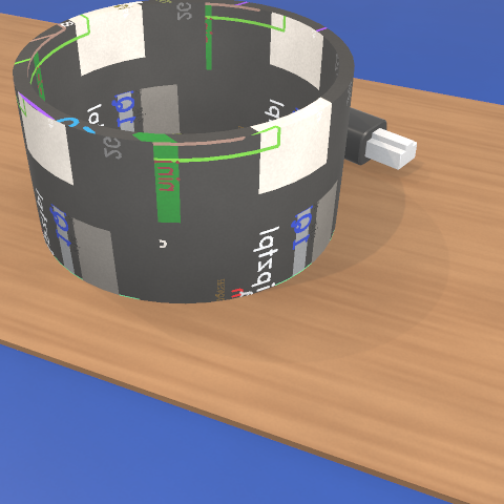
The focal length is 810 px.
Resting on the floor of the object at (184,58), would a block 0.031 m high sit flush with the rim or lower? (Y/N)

Y

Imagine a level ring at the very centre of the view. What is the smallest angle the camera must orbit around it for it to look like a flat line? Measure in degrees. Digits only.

37

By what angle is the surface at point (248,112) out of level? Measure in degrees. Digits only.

89

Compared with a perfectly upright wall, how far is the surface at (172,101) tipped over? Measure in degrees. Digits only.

1

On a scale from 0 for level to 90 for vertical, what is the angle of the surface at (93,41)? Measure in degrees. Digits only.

90

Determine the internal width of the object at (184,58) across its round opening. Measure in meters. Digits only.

0.097

